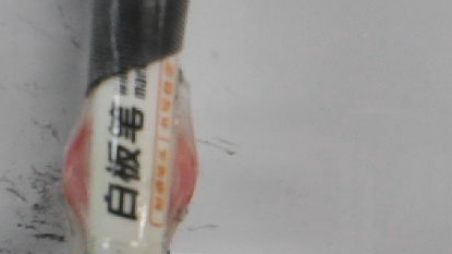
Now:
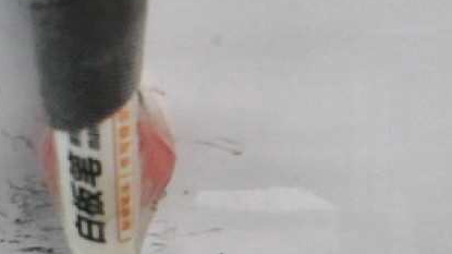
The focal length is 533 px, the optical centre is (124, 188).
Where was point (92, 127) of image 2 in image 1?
moved
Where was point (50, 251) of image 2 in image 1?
[61, 239]
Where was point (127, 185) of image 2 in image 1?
moved
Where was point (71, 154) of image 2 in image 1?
moved
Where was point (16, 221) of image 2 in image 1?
[35, 207]
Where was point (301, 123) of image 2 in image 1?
[282, 130]
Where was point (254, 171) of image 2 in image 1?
[242, 171]
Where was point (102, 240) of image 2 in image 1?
moved
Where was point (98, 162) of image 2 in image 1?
moved
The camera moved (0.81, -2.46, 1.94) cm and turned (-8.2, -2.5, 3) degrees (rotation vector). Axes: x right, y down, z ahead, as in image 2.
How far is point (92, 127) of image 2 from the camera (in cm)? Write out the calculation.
In image 1: it moved, so can't triangulate
Depth: about 9.3 cm
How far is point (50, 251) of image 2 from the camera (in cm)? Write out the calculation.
In image 1: (61, 239)
Lens distortion: small
Without the rotation = (61, 239) rotated by (8.2, 2.5, -3) degrees = (85, 165)
Shift in y = 165 - 251 = -86 px
Pixels from centre = 165 - 188 = -23 px
Depth = (focal length * move down - pixels from centre * move ahead) / shift = (533 * (-2.46) - (-23) * 1.94) / (-86) = (-1311.18 - (-44.62)) / (-86) = -1266.56 / (-86) = 14.7 cm
